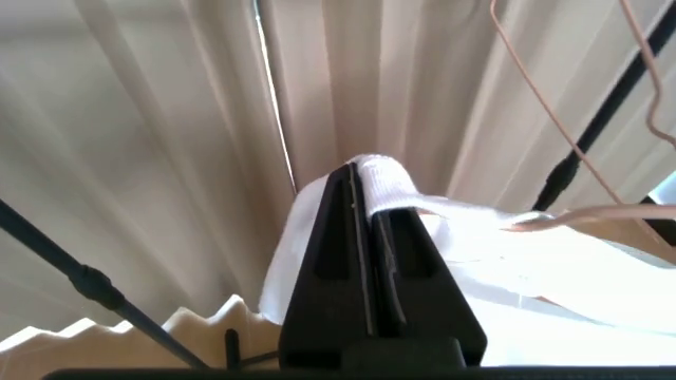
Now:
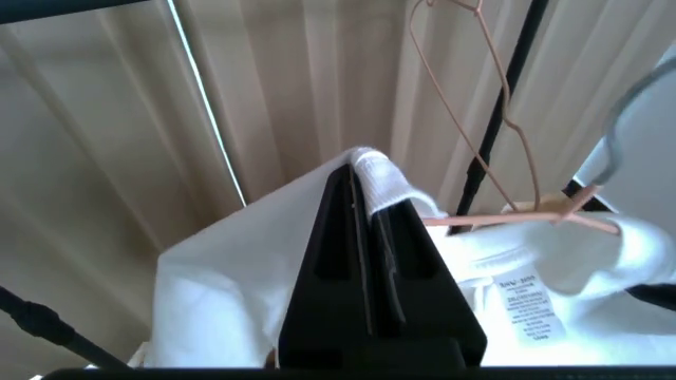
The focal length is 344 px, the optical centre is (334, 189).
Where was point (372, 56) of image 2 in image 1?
[452, 39]
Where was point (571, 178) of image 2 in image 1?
[647, 195]
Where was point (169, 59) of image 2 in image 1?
[238, 28]
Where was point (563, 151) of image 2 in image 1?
[646, 161]
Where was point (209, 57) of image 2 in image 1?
[279, 29]
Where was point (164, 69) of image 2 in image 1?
[231, 38]
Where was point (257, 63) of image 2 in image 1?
[327, 39]
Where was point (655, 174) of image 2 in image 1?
out of view
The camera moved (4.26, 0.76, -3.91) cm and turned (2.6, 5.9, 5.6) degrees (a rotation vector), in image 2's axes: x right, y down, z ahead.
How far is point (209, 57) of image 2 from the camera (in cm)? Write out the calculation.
Match in image 1: (279, 29)
Lens distortion: small
Corrected for the turn = (279, 29) rotated by (-2.6, -5.9, -5.6) degrees = (229, 52)
Disparity in x = 229 - 209 = 20 px
Pixels from centre = 229 - 334 = -105 px
Depth = (focal length * move right - pixels from centre * move ahead) / disparity = (344 * 4.26 - (-105) * (-3.91)) / 20 = (1465.44 - 410.55) / 20 = 1054.89 / 20 = 52.7 cm
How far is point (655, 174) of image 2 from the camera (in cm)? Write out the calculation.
Match in image 1: out of view, so can't triangulate
Depth by eye: about 107.5 cm
